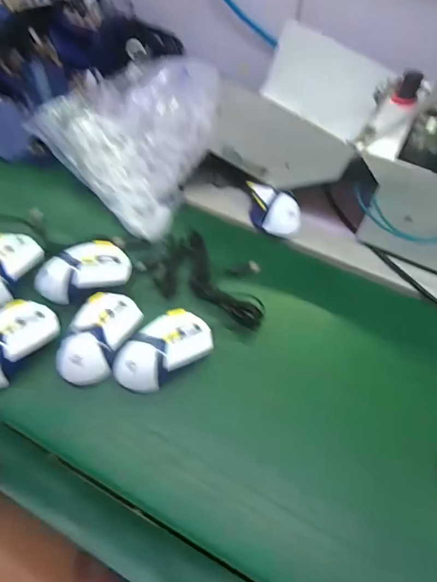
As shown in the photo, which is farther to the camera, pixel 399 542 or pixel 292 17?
pixel 292 17

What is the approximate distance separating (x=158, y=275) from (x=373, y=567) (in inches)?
16.79

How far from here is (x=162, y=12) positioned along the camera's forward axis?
1.004 metres

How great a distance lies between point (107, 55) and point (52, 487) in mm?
691

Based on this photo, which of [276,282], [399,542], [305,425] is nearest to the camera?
[399,542]

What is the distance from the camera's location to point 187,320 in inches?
19.65

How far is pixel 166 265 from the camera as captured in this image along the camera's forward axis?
1.804ft

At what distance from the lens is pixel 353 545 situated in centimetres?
45.7

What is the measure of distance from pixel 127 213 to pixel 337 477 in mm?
464

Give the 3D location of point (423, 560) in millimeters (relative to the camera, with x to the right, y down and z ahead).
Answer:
(219, 289, 427)

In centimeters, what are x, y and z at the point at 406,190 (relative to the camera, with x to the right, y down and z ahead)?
(23.7, -12.6, 50.2)

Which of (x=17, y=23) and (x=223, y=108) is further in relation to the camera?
(x=17, y=23)

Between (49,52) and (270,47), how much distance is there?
0.391m

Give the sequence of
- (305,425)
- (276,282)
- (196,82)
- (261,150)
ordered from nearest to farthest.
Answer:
(305,425), (261,150), (196,82), (276,282)

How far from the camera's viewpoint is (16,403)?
1.546 feet

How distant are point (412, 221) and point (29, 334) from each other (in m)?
0.511

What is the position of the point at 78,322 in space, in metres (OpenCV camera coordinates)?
(-0.171, 0.039, 0.486)

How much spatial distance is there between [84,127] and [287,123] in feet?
1.062

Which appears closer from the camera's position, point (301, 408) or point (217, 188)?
point (301, 408)

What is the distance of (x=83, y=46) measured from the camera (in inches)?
27.69

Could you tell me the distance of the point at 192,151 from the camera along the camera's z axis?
61.4 centimetres

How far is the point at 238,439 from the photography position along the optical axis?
1.709ft

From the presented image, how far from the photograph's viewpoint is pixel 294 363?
1.783 ft
